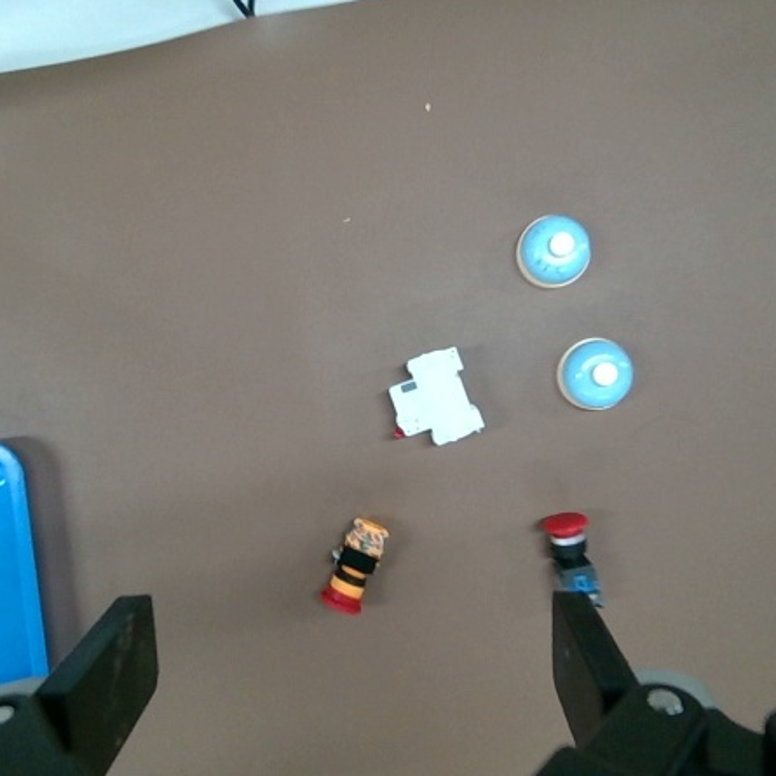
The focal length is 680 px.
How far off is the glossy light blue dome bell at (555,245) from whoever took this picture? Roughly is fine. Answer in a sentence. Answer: In this image, the depth of the glossy light blue dome bell at (555,245) is roughly 57 cm.
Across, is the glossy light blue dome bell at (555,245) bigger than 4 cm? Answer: yep
